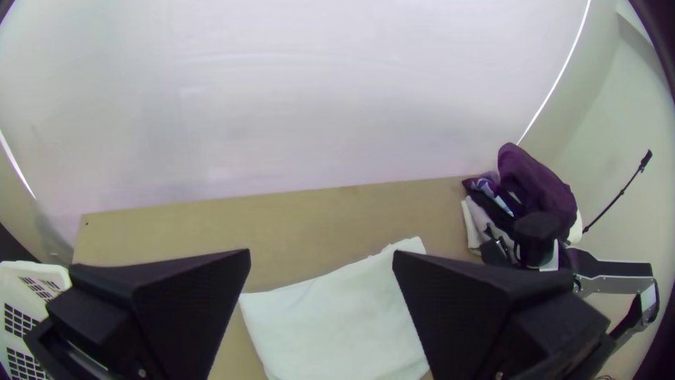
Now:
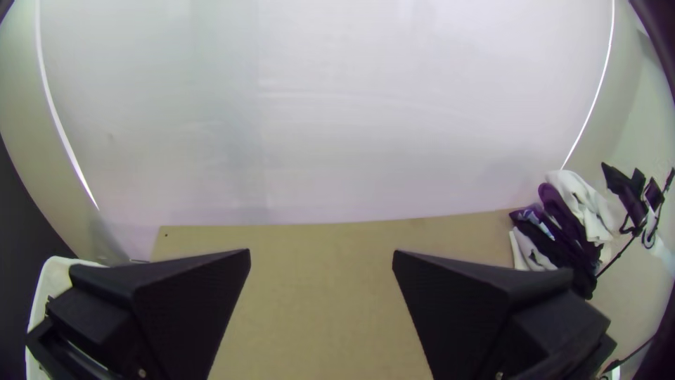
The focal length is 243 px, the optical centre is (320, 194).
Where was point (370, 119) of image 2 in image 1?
[287, 76]
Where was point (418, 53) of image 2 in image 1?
out of view
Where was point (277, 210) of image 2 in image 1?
[199, 184]
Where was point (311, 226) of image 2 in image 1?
[224, 202]
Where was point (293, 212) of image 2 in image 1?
[216, 185]
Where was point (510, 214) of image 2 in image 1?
[463, 183]
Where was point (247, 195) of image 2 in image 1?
[166, 172]
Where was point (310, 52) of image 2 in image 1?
[213, 7]
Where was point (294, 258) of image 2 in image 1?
[205, 239]
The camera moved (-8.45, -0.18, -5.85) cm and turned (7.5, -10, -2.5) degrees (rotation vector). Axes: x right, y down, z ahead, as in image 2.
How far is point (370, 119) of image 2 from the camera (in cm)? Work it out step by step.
Match in image 1: (287, 76)
Lens distortion: too large to triangulate
Depth by eye ≈ 49.5 cm
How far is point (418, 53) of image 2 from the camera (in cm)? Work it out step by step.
Match in image 1: out of view, so can't triangulate
Depth by eye ≈ 39.7 cm
